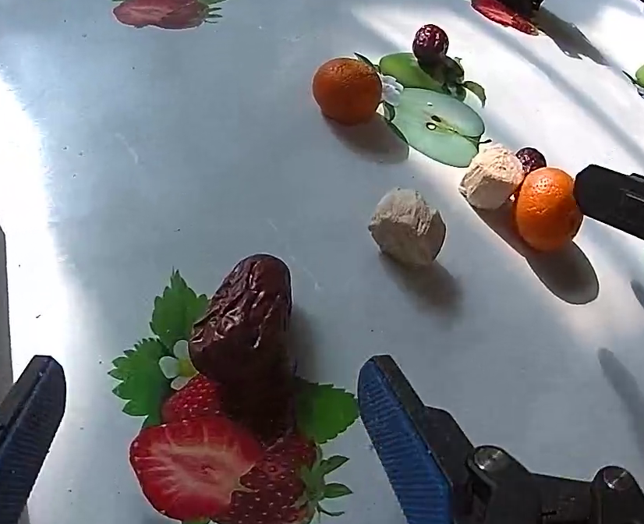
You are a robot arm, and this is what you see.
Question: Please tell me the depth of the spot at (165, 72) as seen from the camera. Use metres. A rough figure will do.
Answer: 0.22 m

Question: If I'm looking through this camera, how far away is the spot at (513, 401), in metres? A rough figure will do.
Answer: 0.17 m

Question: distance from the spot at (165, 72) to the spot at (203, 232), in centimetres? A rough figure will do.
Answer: 10 cm

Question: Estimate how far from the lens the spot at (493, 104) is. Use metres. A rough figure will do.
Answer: 0.26 m

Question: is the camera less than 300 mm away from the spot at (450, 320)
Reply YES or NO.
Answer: YES

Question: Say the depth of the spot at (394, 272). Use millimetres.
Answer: 185 mm

